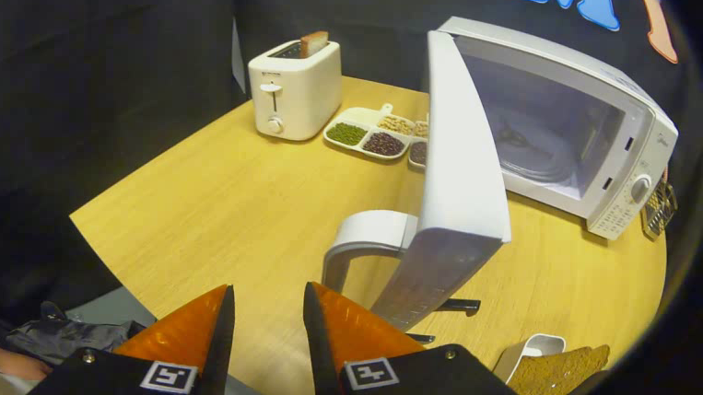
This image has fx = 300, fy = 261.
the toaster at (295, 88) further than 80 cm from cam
no
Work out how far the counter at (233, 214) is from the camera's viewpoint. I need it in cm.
39.4 cm
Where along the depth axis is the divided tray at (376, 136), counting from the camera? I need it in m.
0.552 m
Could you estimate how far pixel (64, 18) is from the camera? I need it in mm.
317 mm
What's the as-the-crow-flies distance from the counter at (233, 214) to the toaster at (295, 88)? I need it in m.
0.248 m
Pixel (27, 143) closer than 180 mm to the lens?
no
